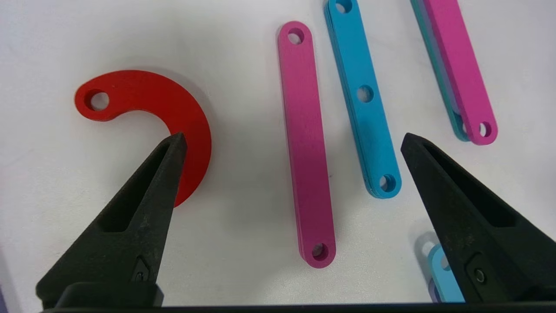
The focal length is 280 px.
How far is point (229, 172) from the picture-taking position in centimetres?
14.5

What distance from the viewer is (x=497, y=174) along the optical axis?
184 millimetres

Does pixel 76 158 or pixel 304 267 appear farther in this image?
pixel 304 267

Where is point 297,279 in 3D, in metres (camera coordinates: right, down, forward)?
(0.012, 0.067, 0.149)

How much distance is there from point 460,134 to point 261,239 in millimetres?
140

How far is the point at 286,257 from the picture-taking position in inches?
5.83

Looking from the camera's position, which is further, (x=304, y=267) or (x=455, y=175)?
(x=304, y=267)

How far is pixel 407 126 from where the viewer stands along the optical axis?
6.74 inches

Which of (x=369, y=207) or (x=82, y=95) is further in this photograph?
(x=369, y=207)

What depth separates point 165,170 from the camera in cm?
9.5

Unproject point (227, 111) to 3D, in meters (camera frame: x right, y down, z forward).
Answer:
(-0.025, -0.023, 0.147)

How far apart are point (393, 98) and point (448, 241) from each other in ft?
0.336

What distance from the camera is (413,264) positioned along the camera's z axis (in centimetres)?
16.5

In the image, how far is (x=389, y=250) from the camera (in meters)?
0.162

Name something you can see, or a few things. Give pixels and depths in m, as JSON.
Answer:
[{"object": "light-blue bar", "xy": [362, 100], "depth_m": 0.164}, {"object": "red hook", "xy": [173, 104], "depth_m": 0.135}, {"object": "pink bar", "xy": [306, 143], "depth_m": 0.149}]

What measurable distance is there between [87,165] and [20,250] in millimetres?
45

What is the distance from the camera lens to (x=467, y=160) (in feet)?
0.587

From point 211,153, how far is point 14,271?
98 mm
